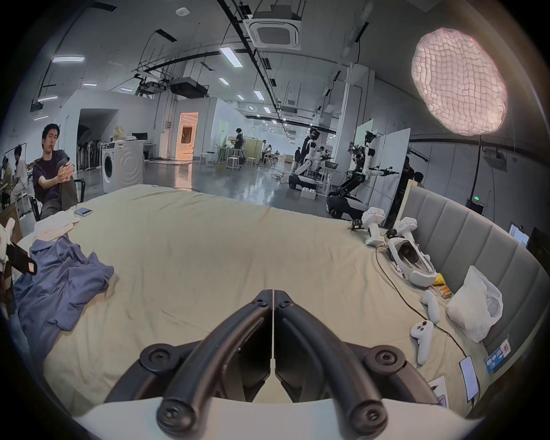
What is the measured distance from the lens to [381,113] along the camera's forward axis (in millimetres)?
4485

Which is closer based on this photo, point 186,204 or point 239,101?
point 186,204

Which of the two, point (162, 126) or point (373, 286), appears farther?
point (162, 126)

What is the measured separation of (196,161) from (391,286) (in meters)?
6.978

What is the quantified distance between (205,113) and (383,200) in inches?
276.55

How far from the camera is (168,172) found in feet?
12.667

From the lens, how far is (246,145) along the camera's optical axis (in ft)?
19.950

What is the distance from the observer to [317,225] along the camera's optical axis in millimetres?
823

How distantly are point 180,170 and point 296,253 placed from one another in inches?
200.22

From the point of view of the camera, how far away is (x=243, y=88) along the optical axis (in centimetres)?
532.7

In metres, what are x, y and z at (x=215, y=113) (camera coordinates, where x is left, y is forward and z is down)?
(2.449, 5.438, -4.369)

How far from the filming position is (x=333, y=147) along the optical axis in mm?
5277

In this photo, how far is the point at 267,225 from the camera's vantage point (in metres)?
0.706

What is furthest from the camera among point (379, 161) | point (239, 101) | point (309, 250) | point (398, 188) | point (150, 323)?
point (239, 101)

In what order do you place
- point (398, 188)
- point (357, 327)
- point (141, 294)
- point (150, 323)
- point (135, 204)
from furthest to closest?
1. point (398, 188)
2. point (135, 204)
3. point (357, 327)
4. point (141, 294)
5. point (150, 323)

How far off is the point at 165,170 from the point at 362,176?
509.4cm

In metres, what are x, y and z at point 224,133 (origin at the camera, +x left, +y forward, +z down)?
(2.188, 6.135, -3.712)

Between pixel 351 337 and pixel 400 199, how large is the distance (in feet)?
8.948

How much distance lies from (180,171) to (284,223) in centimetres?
460.0

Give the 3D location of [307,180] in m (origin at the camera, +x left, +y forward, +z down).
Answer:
(-0.776, 3.744, -0.954)

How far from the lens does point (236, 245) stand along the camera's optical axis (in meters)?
0.523

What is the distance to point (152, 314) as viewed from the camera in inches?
8.90

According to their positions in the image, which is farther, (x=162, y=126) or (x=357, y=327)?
(x=162, y=126)
